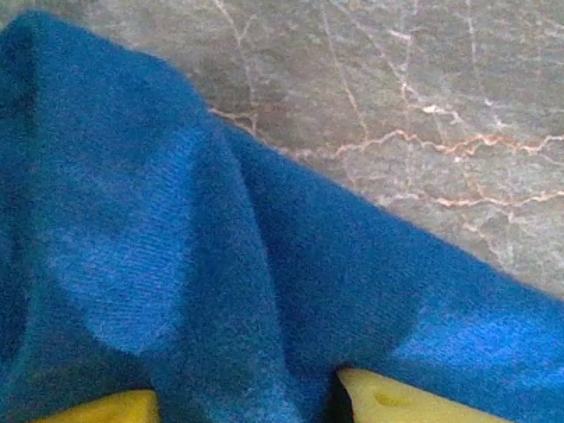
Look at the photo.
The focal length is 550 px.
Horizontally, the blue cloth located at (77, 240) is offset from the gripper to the left.
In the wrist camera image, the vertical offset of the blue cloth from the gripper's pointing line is 1.3 inches up.
